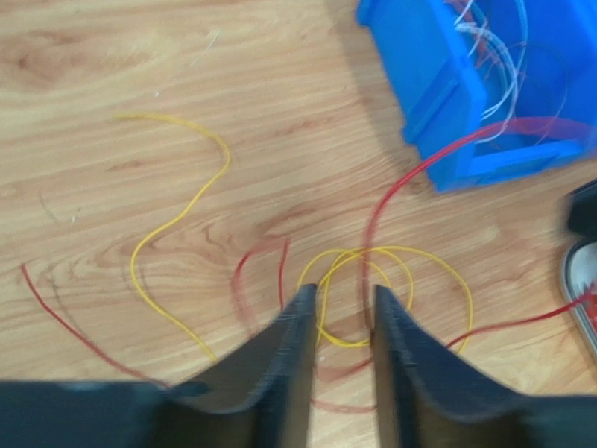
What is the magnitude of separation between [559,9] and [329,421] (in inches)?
15.65

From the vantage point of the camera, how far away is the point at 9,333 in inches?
13.10

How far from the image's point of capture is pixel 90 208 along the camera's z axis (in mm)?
372

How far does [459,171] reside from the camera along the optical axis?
1.227ft

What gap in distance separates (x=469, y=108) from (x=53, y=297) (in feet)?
1.050

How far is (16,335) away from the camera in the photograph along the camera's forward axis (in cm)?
33.3

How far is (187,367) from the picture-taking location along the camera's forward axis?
343 mm

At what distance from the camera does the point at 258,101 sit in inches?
17.04

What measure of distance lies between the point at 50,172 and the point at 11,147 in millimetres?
33

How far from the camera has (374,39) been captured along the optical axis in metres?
0.477

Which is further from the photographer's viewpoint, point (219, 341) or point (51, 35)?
point (51, 35)

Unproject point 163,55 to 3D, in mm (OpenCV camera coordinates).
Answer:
(-114, -144, 431)

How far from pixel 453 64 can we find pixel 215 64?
0.207 m

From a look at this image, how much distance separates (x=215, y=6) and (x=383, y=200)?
0.239 metres

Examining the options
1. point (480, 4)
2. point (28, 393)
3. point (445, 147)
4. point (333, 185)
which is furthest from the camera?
point (480, 4)

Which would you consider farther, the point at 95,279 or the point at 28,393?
the point at 95,279

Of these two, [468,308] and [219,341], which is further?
[468,308]

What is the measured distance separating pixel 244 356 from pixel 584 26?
434 millimetres

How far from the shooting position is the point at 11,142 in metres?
0.380

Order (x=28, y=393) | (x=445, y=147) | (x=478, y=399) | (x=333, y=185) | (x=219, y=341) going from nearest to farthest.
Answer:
(x=28, y=393)
(x=478, y=399)
(x=219, y=341)
(x=445, y=147)
(x=333, y=185)

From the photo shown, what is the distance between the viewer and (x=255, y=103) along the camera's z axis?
43.1cm

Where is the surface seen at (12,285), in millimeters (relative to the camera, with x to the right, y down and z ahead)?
(-192, 42, 344)

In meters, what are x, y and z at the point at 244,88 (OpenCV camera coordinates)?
(-0.045, -0.119, 0.435)
